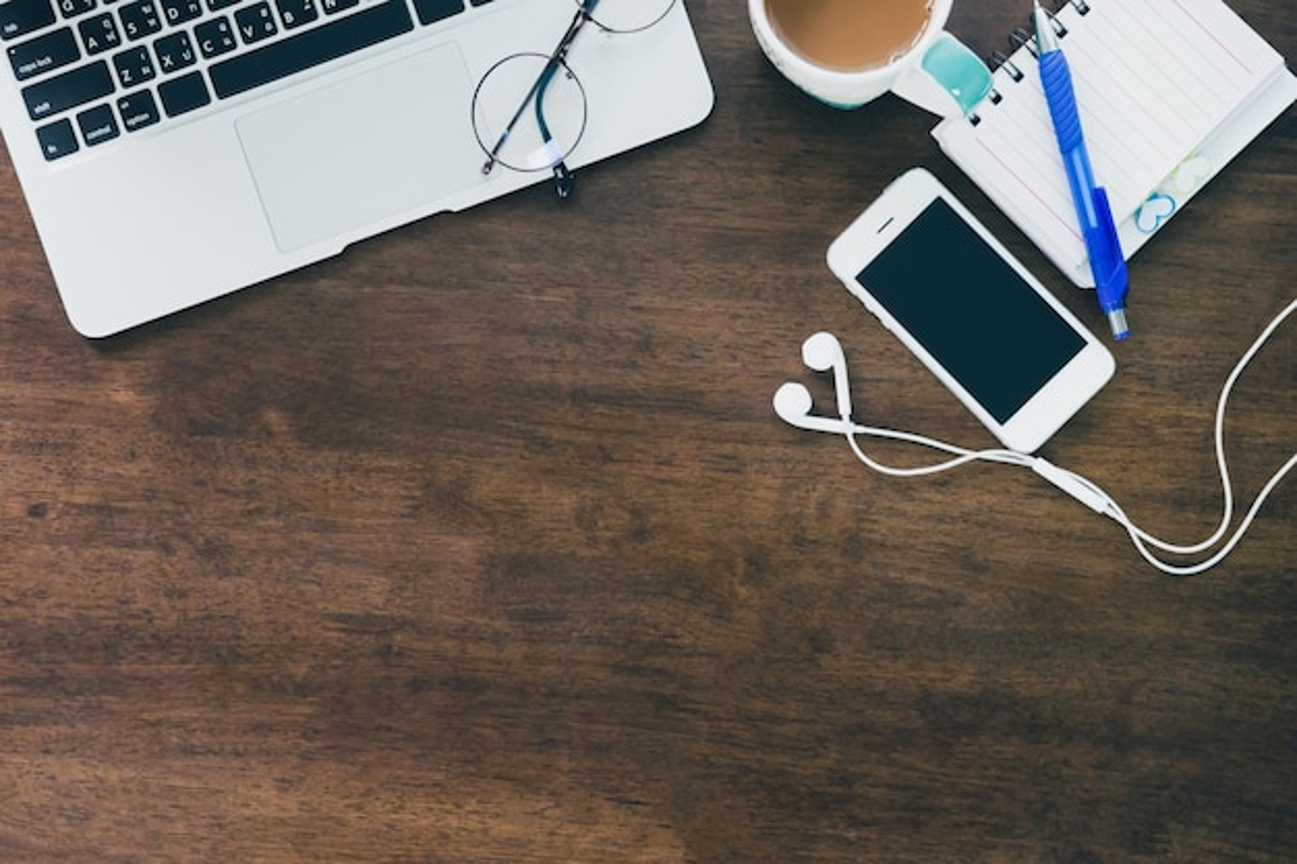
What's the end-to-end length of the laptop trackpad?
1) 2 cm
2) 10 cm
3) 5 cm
2
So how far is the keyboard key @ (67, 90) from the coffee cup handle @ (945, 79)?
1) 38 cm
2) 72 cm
1
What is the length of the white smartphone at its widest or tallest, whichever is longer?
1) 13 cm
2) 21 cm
1
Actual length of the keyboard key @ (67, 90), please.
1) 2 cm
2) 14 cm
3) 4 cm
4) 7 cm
3
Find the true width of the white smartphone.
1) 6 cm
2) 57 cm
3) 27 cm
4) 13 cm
1
